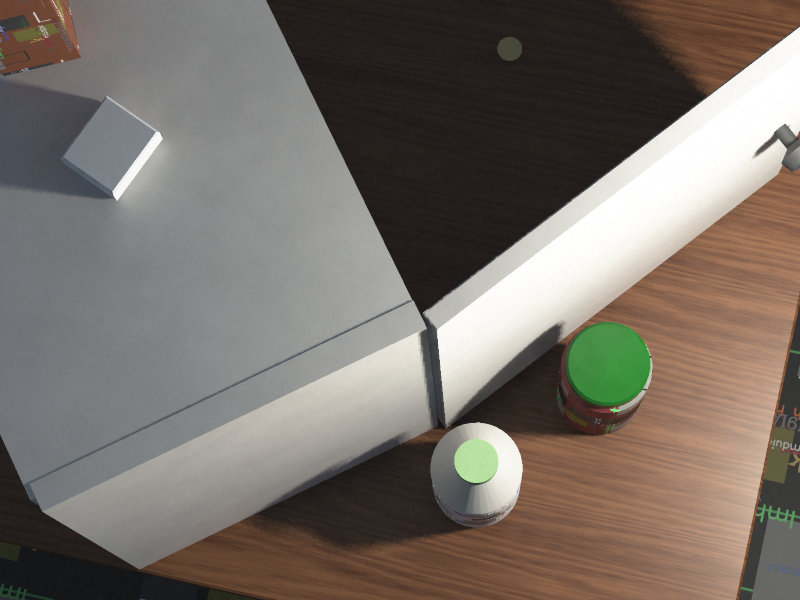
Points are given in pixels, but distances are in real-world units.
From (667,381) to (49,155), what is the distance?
0.610m

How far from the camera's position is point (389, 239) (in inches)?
82.73

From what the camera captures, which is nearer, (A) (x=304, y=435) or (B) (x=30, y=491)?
(B) (x=30, y=491)

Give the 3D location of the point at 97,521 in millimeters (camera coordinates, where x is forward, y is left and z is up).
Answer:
(1742, 187, -137)

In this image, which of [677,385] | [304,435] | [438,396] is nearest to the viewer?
[304,435]

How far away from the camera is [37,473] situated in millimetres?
1610

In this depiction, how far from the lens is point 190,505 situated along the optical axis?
1.867 m

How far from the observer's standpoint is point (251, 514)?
81.25 inches

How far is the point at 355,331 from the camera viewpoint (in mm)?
1618

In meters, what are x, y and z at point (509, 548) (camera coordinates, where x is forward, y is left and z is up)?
(2.061, -0.080, -0.181)

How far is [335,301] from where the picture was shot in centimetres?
162.2

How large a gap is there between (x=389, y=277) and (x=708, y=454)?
51.8 centimetres

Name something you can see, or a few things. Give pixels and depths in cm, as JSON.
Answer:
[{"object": "jar", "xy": [603, 378], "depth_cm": 192.5}, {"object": "coin", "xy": [509, 49], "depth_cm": 212.1}]

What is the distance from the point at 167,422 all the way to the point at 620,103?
2.041ft

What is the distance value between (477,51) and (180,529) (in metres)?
0.437

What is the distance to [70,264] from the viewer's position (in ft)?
5.347

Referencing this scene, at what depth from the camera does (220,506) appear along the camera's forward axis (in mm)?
1942
